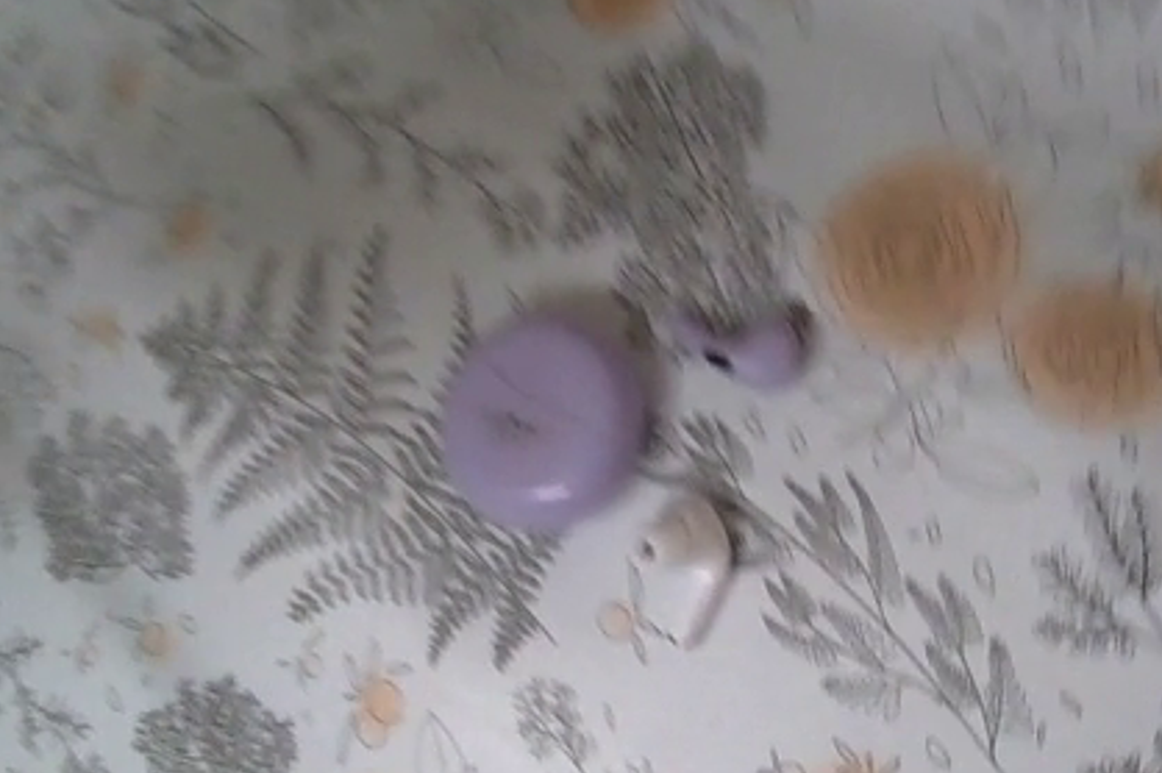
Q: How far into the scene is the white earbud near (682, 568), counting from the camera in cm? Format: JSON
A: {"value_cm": 23.5}
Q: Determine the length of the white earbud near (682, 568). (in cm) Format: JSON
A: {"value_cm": 3.2}
